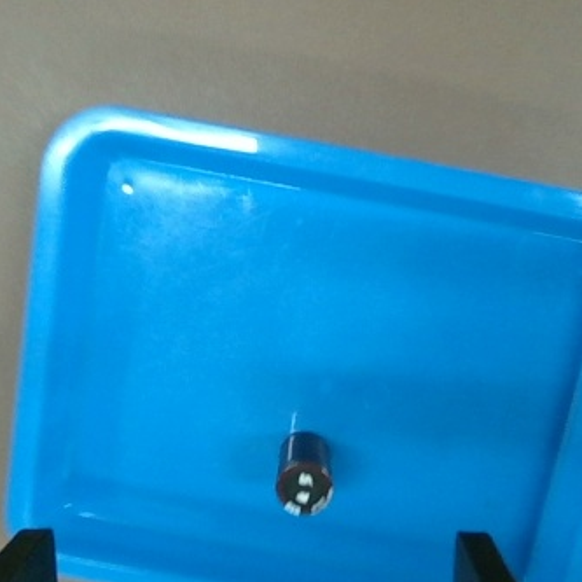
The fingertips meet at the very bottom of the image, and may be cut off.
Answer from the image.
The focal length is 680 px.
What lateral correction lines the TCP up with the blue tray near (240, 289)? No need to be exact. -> Left by 0.02 m
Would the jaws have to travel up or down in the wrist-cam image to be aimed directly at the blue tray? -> Up
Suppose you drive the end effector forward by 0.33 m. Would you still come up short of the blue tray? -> Nope
